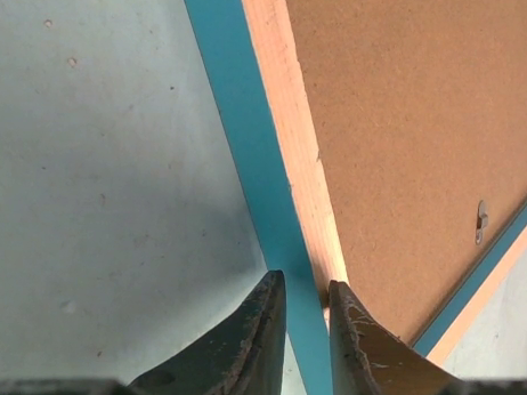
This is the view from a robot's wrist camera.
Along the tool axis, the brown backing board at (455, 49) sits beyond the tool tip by 11.5 centimeters.
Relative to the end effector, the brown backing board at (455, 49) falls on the right.
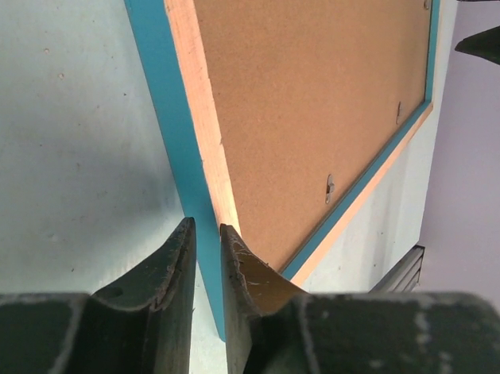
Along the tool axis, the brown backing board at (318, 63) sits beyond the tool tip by 12.8 centimeters.
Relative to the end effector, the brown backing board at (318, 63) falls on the right.
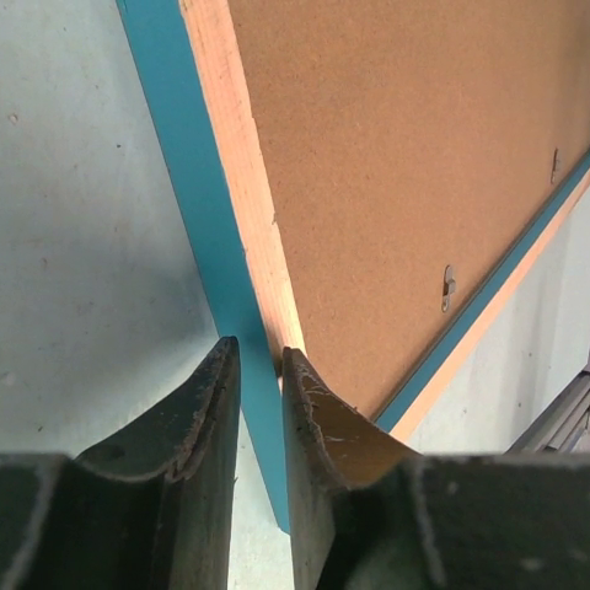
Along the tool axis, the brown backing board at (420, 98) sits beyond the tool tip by 11.8 centimeters.
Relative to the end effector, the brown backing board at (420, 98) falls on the right.
